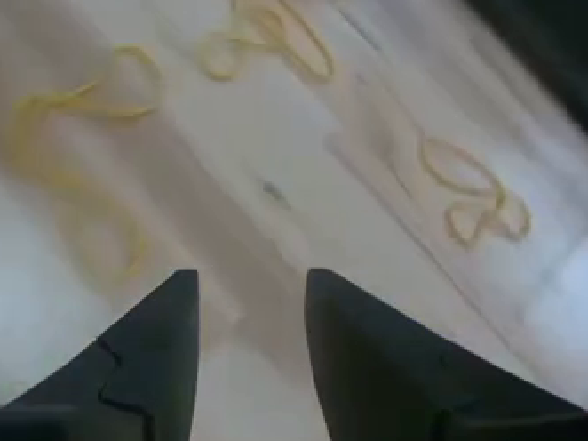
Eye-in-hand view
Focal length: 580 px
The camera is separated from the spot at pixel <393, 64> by 387 millimetres.
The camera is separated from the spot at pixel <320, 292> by 102 millimetres.
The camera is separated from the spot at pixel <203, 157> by 264 millimetres.
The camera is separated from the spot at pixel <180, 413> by 79 millimetres.
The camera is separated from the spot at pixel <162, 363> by 68 millimetres.
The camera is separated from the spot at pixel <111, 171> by 232 millimetres.
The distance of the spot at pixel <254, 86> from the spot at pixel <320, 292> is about 220 millimetres.
